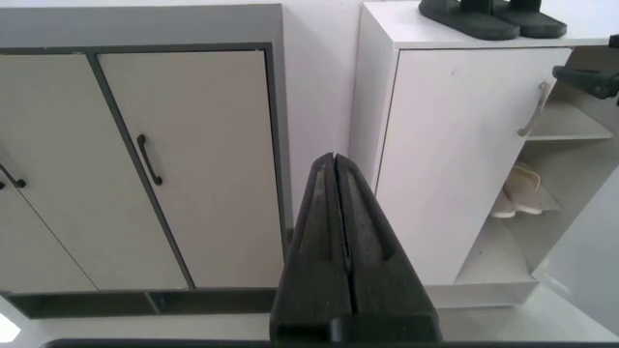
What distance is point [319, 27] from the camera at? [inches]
around 25.2 inches
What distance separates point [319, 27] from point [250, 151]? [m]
around 0.312 meters
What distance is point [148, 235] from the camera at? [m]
around 0.649 meters
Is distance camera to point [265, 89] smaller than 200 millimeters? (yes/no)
no
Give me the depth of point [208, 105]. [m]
around 0.468 meters
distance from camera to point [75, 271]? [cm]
around 72.4 centimeters
